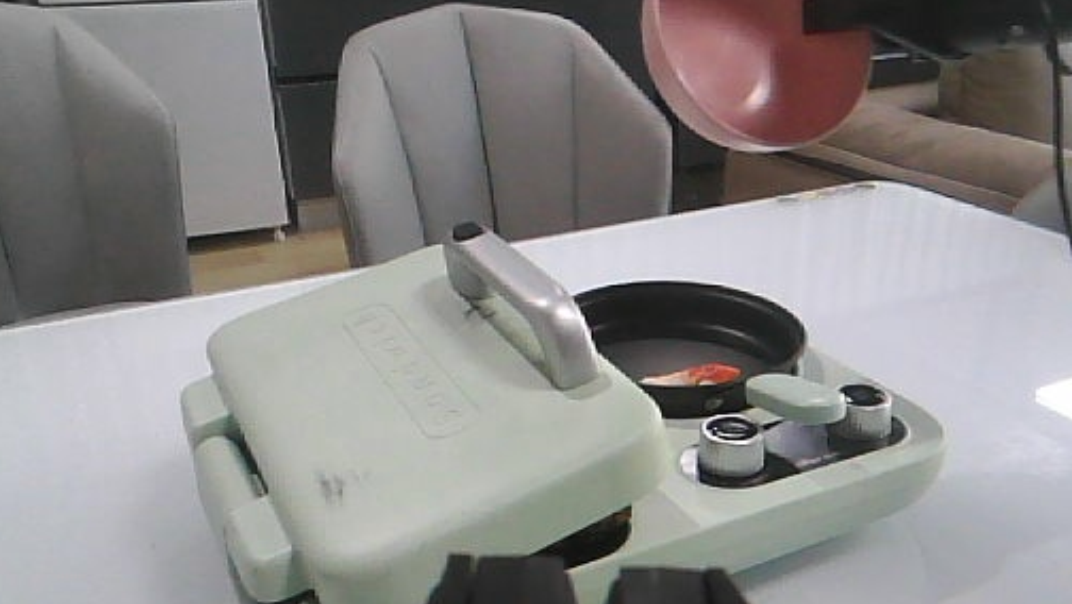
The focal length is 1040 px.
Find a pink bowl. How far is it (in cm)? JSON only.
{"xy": [760, 86], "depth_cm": 58.0}
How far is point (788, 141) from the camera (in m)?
0.557
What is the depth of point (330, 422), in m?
0.491
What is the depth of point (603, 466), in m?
0.444
